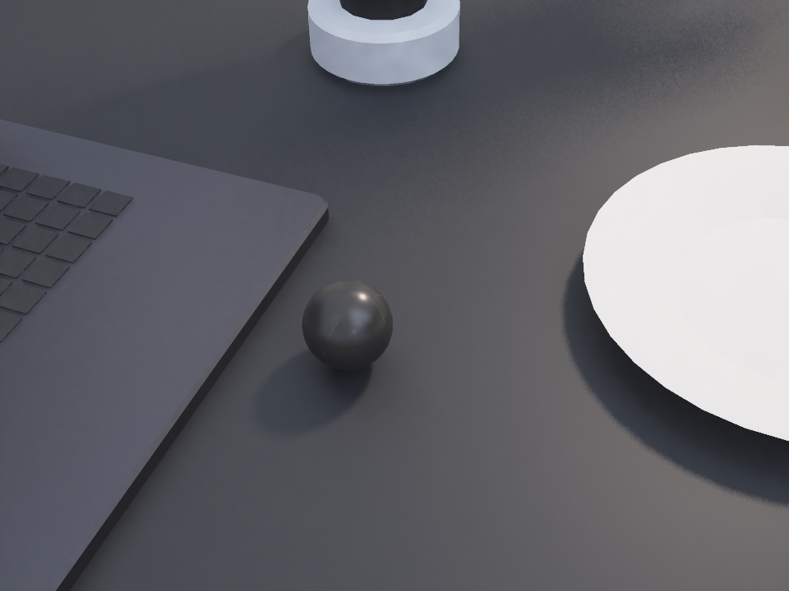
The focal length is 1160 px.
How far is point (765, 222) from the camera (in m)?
0.58
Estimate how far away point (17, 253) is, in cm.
55.8
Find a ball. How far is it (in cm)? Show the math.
Location: (347, 324)
Endpoints: (315, 292), (379, 356)
Apparent size = √((379 - 315)² + (356 - 292)²) = 91 px
Physical size ≈ 3.9 cm
Depth = focal length × physical size / apparent size = 1160 × 3.9 / 91 = 49.7 cm
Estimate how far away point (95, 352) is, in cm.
50.8
